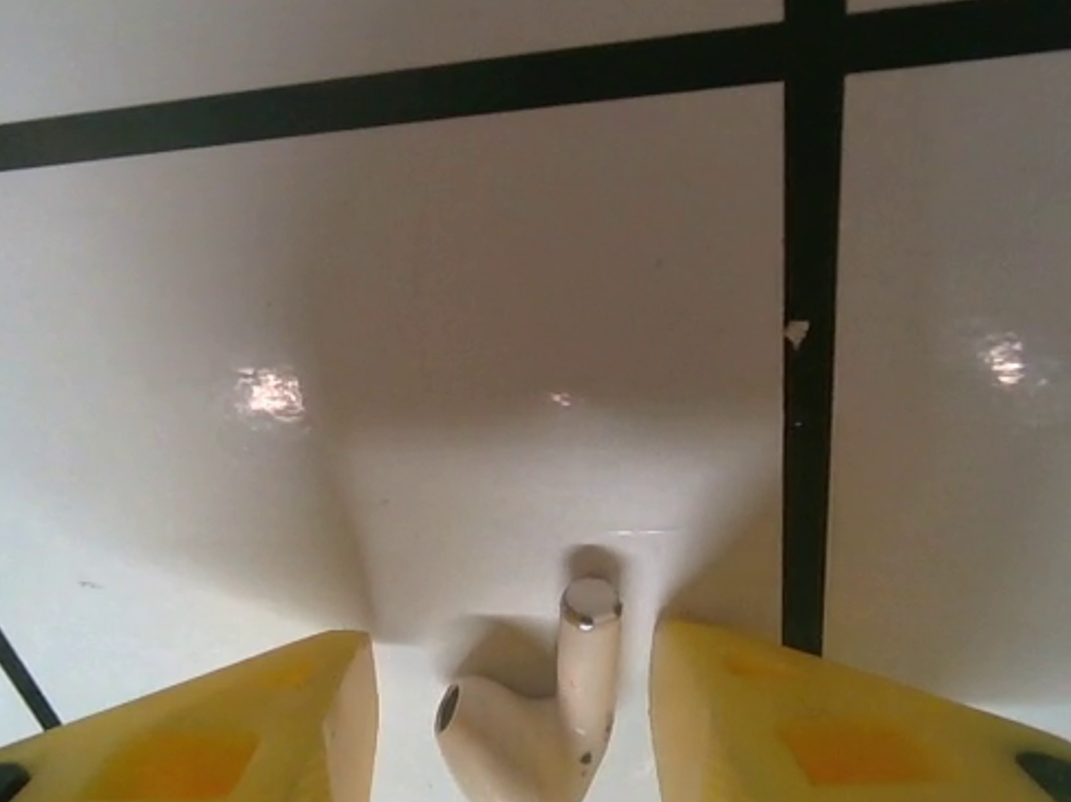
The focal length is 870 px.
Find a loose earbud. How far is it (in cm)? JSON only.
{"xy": [514, 750], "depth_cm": 9.2}
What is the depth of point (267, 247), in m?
0.07
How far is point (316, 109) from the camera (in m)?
0.07
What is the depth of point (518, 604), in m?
0.09
